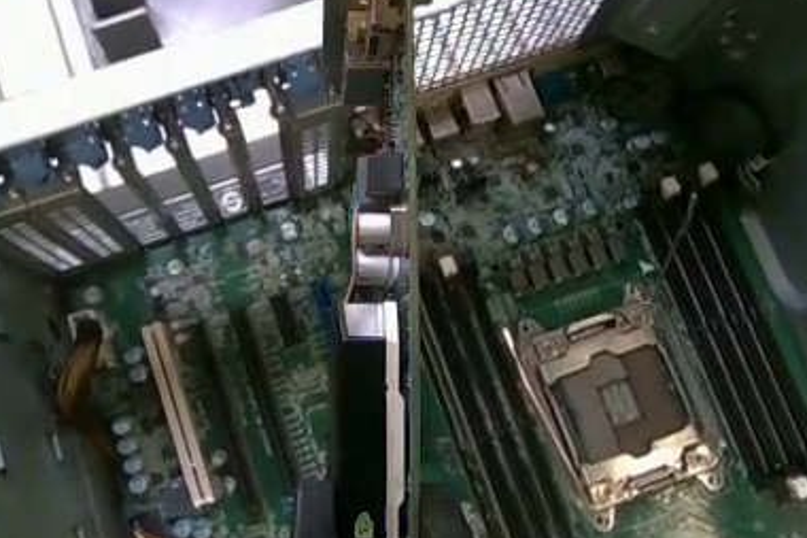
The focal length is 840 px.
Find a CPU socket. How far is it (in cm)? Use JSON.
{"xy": [614, 402], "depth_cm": 39.2}
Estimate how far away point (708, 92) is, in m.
0.394
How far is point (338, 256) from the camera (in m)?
0.407
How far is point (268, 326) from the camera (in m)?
0.400
